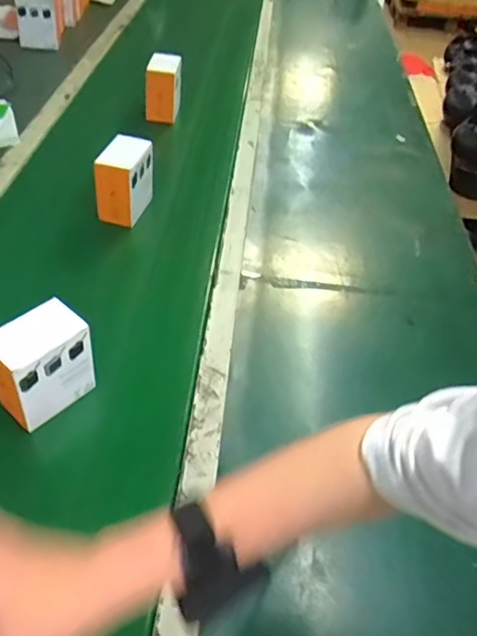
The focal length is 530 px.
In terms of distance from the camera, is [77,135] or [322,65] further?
[322,65]

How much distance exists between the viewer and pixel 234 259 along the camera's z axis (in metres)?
0.861

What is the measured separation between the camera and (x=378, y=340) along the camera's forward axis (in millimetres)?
839

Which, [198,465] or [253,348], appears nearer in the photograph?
[198,465]

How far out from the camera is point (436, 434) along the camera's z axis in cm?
31.2

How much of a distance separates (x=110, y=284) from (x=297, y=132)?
23.91 inches

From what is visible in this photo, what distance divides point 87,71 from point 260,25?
68.1 cm

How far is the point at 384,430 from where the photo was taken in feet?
1.121

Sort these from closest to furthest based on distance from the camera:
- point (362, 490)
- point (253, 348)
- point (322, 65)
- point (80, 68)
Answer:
1. point (362, 490)
2. point (253, 348)
3. point (80, 68)
4. point (322, 65)

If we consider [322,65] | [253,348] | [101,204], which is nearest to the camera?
[253,348]

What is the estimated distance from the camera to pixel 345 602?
52.5 cm

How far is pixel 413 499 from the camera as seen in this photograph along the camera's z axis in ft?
1.047

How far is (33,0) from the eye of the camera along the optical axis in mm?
1313

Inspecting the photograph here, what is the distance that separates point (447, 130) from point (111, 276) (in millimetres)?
906

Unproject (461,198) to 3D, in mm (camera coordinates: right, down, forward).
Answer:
(533, -288, 1297)

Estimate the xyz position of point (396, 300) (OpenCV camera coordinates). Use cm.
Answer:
(24.3, -2.7, 83.2)

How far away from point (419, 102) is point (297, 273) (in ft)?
2.755

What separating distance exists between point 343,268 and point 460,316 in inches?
7.48

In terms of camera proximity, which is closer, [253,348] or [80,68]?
[253,348]

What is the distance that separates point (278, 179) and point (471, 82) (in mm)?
624

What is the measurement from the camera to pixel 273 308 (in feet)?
2.701

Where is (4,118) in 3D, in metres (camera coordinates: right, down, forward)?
(-0.487, -0.414, 1.078)

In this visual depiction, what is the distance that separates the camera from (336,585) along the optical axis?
0.532 metres
